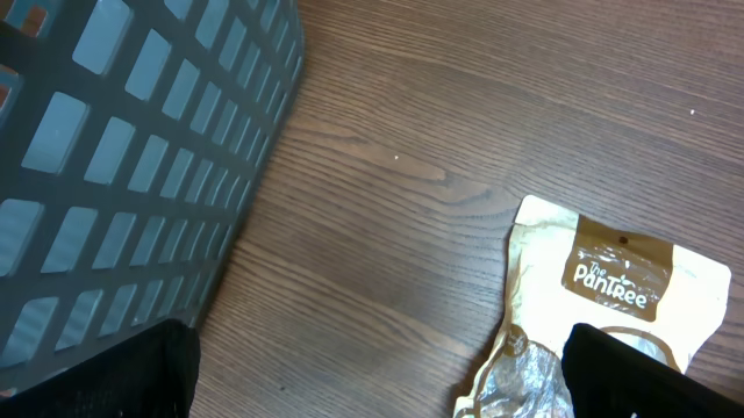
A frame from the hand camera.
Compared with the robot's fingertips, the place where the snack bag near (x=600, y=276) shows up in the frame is higher.
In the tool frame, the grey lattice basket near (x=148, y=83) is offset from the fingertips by 3.6 inches left, 2.0 inches up and 3.5 inches forward.
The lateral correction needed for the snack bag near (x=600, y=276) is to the right.
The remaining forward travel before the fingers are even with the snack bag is 6.1 inches.
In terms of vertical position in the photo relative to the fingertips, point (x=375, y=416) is further down.
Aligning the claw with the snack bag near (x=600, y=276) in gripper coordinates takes 6.6 inches right and 3.6 inches down.
